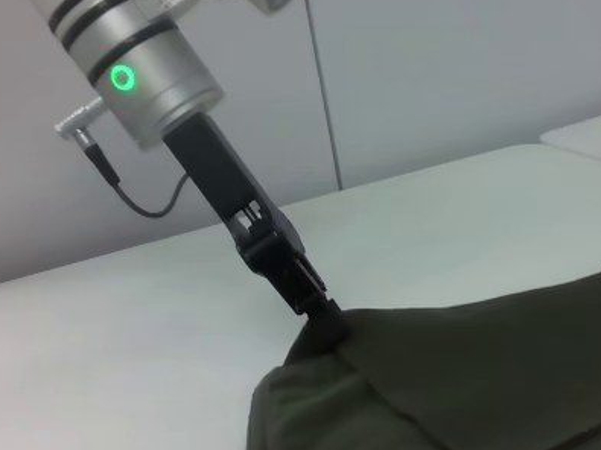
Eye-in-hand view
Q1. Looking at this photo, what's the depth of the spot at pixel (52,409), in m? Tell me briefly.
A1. In camera coordinates, the spot at pixel (52,409) has a depth of 0.548m.

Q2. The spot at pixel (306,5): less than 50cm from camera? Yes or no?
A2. No

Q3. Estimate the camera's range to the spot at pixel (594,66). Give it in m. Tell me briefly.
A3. In camera coordinates, the spot at pixel (594,66) has a depth of 0.947m.

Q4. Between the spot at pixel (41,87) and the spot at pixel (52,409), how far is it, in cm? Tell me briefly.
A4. The 3D distance between the spot at pixel (52,409) and the spot at pixel (41,87) comes to 34.0cm.

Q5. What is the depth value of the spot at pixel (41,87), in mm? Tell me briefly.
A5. The range from the camera to the spot at pixel (41,87) is 793mm.

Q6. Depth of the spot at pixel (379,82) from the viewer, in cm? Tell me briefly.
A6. The estimated depth of the spot at pixel (379,82) from the camera is 88.3cm.

